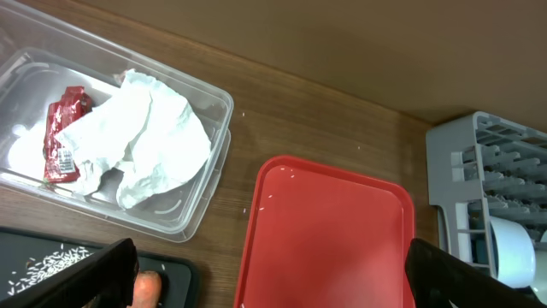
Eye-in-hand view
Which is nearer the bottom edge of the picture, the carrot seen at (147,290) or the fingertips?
the carrot seen at (147,290)
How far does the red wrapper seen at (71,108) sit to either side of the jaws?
left: 26.8 cm
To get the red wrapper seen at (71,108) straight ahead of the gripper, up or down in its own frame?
down
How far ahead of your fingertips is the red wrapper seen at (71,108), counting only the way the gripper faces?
28.2 cm
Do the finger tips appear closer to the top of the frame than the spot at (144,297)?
yes
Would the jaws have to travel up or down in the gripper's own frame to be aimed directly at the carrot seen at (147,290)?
down
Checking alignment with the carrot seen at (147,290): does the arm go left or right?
left
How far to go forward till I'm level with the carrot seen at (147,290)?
15.1 cm
